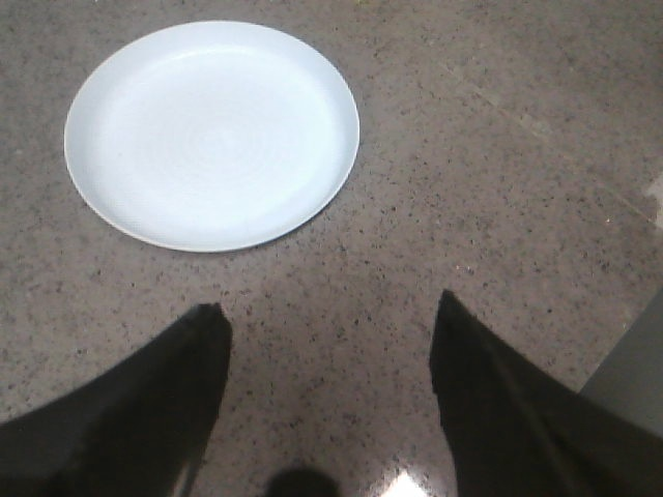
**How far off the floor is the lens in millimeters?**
The camera is at 283 millimetres.

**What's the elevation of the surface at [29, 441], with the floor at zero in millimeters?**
Its height is 210 millimetres.

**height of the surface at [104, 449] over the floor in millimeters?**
Its height is 205 millimetres.

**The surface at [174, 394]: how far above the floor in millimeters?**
It's 187 millimetres up.

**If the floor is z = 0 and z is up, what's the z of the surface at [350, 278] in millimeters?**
It's 0 millimetres up.

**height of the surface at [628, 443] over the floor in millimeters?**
Its height is 213 millimetres.

